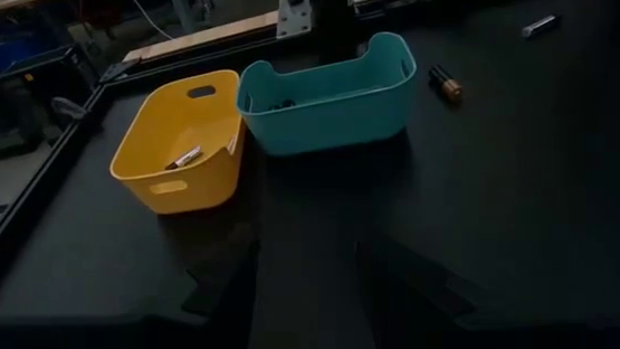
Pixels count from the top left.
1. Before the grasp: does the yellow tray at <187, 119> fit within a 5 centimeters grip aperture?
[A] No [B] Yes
A
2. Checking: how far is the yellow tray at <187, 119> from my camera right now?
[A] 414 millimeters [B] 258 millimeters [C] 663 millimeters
A
